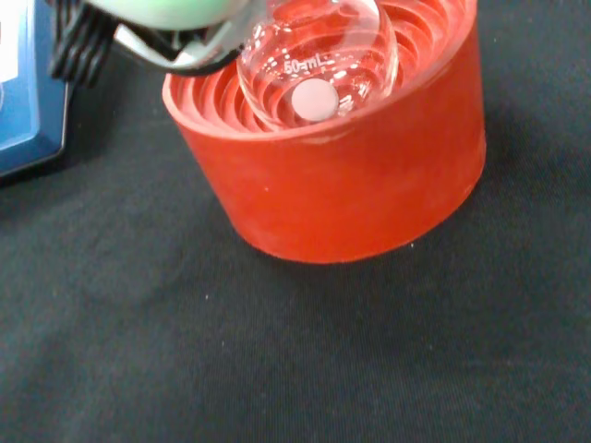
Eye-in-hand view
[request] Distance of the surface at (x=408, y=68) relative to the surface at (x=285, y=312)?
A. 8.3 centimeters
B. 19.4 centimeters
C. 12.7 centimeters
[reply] A
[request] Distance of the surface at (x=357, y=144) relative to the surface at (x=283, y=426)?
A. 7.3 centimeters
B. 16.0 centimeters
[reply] A
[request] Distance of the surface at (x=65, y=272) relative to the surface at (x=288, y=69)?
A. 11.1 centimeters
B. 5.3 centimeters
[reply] A
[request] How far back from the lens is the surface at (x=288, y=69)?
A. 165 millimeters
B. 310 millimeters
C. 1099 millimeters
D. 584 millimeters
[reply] A
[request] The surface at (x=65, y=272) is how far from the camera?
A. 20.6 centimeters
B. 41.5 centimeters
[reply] A
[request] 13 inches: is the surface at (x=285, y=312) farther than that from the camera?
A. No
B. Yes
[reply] A
